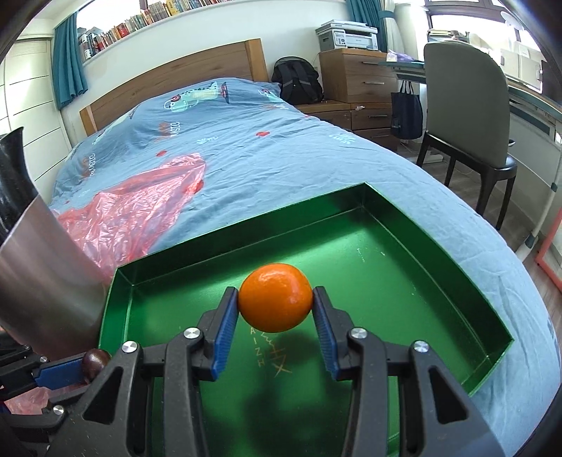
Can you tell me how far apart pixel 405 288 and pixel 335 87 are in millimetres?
1629

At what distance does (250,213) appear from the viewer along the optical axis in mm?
268

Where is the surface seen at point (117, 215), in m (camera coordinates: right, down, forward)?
(-0.295, -0.038, 0.327)

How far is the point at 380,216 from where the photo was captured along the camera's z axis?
209 millimetres

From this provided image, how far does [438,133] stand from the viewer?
642 millimetres

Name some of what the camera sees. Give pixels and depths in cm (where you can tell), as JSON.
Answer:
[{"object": "blue bedcover", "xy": [281, 148], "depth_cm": 43.9}, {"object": "plum", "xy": [96, 359]}, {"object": "chair", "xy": [467, 105]}]

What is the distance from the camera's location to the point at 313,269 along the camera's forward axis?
18.9 cm

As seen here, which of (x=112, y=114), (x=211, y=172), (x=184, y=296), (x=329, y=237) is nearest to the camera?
(x=184, y=296)

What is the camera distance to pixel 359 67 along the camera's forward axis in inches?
41.66

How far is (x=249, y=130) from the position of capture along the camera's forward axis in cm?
61.6

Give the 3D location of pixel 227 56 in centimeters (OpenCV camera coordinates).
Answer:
(-33.8, -130.3, 113.5)

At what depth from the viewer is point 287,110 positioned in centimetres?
87.3

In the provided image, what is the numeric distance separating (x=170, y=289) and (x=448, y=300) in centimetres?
26.1

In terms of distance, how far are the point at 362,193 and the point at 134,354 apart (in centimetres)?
24.8

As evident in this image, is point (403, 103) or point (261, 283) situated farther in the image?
point (403, 103)

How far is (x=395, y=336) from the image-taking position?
0.129m

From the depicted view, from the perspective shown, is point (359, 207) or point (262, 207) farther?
point (262, 207)

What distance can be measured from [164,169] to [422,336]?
55.5 cm
